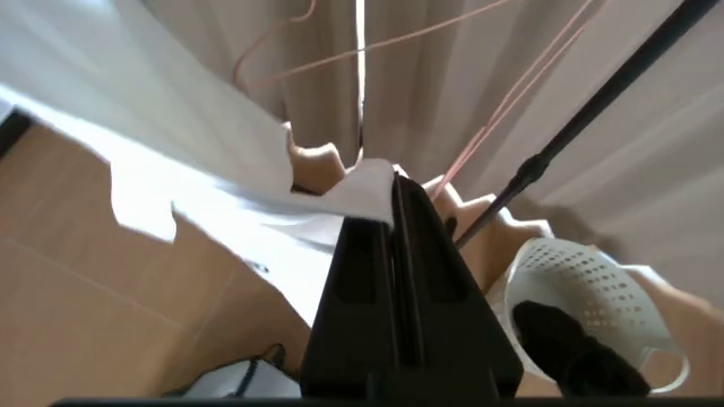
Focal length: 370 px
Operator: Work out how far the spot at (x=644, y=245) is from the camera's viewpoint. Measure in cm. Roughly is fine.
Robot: Roughly 113 centimeters.
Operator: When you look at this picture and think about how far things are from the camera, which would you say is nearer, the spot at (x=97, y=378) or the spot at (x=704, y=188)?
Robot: The spot at (x=704, y=188).
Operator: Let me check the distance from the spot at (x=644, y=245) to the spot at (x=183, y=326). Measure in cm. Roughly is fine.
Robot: Roughly 152 centimeters.
